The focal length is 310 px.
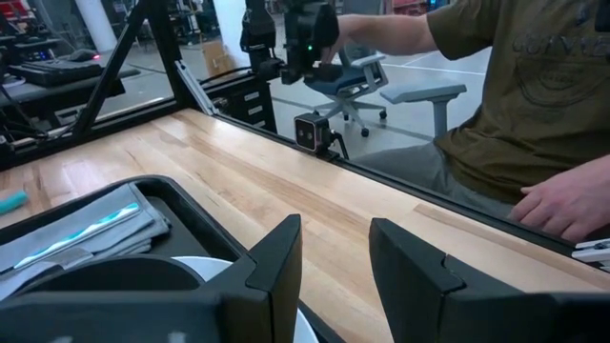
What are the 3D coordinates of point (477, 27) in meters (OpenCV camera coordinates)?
(0.280, -0.243, 0.505)

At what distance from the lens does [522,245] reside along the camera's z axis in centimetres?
26.2

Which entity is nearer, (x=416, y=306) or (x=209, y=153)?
(x=416, y=306)

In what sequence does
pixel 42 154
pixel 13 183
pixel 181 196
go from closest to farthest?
pixel 181 196, pixel 13 183, pixel 42 154

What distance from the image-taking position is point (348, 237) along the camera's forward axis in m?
0.29

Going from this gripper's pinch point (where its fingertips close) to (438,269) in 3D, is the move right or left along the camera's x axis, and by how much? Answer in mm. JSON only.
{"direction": "right", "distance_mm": 18}

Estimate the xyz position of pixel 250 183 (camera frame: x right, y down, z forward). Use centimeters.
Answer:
(-7.4, 1.2, 40.0)

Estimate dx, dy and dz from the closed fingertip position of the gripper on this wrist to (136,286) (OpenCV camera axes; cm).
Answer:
(-13.2, 6.1, 10.8)

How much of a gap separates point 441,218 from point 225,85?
0.65 metres

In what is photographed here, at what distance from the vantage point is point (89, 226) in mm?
335

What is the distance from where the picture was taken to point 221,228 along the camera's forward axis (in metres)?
0.31

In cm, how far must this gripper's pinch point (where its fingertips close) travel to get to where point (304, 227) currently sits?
20.2

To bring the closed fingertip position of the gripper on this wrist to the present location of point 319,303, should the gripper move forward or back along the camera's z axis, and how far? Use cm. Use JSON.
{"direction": "forward", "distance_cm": 12.1}

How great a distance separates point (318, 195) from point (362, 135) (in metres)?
2.00

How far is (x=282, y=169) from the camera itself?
0.42 meters

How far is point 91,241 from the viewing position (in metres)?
0.31

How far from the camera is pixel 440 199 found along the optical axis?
324mm

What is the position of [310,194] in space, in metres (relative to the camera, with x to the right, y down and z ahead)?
(0.003, 0.024, 0.359)

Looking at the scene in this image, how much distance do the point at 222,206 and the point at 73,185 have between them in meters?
0.27

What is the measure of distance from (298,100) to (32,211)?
279.4 cm

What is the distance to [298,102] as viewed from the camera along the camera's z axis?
9.894 ft

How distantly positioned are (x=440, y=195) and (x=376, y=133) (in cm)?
203.0

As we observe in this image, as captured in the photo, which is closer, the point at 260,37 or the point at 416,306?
the point at 416,306

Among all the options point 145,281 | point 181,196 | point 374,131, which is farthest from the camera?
point 374,131

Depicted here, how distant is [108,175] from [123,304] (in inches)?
20.74

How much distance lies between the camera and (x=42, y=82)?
86.7 centimetres

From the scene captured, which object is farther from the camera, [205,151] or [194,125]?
[194,125]
